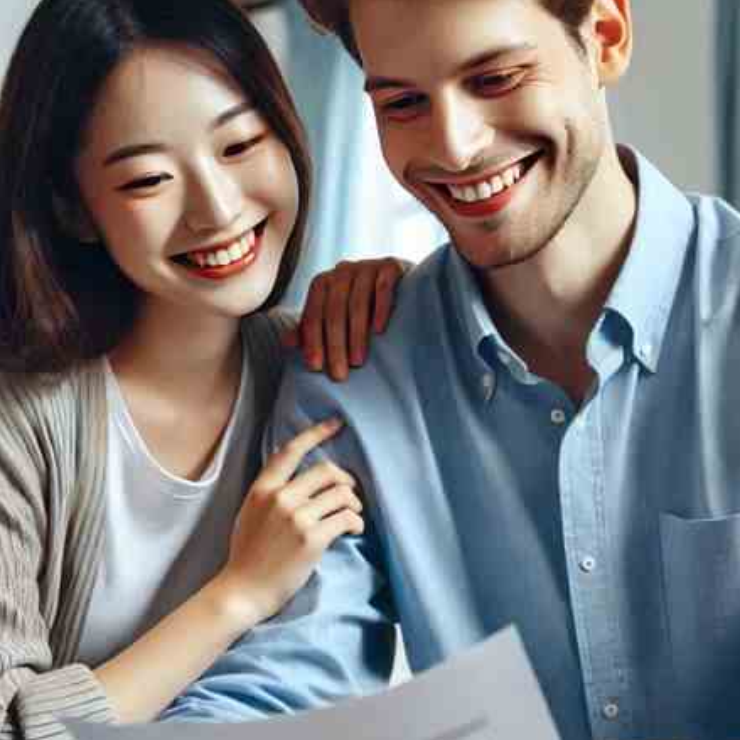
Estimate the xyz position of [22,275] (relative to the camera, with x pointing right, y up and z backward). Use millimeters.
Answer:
(-352, 96, -1638)

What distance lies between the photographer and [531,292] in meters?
1.55

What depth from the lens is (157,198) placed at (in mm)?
1578

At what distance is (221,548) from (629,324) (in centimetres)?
49

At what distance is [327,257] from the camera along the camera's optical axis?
4.65 metres

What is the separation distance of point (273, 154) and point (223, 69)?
0.10m

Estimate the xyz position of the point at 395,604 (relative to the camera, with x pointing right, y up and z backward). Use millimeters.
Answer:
(25, -227, -1563)

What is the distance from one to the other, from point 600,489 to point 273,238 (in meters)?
0.44

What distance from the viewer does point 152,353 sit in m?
1.70

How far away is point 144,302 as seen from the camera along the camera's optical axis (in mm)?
1728

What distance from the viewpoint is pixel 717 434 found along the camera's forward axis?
55.6 inches

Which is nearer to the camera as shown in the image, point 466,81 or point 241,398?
point 466,81

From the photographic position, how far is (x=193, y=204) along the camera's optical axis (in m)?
1.57

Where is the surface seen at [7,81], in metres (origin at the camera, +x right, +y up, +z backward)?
(-0.37, 0.30, -1.67)

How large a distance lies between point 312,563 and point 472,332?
10.6 inches

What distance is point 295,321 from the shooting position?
1.83 metres

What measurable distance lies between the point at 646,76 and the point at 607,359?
8.33 ft

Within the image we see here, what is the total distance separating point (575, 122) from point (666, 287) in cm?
18

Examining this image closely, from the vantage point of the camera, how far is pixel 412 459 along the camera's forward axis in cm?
153
